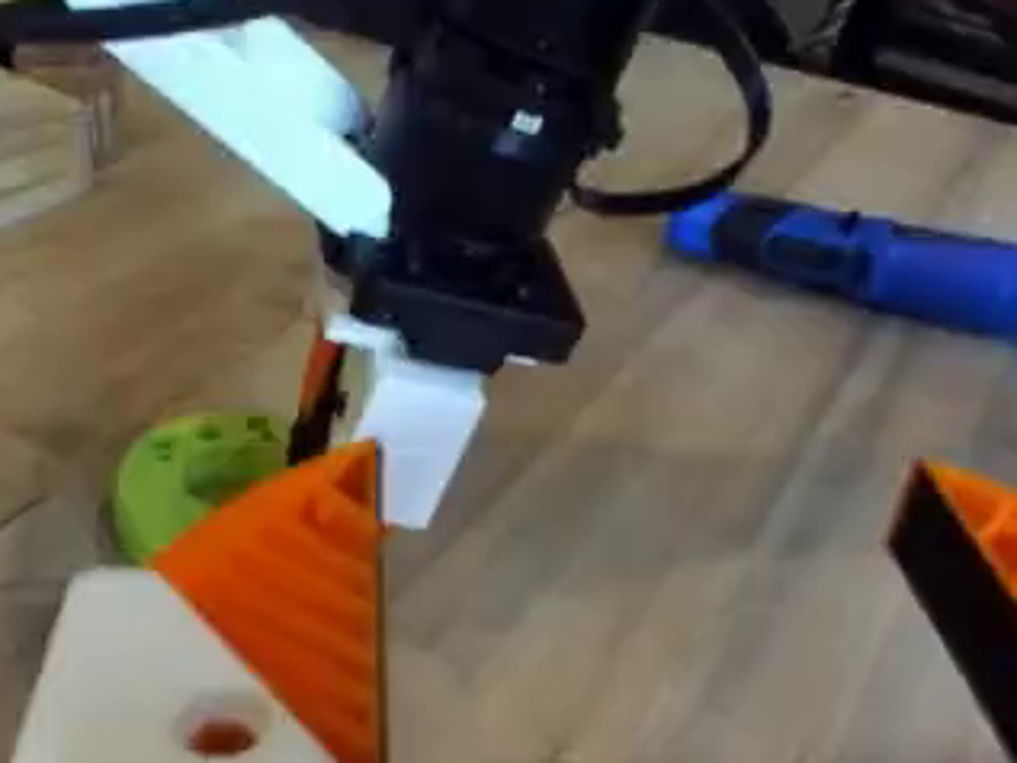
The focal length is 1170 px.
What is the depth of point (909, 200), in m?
0.73
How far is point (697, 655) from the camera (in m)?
0.40
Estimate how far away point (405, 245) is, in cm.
31.8
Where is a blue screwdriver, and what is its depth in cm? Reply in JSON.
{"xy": [986, 286], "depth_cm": 56.7}
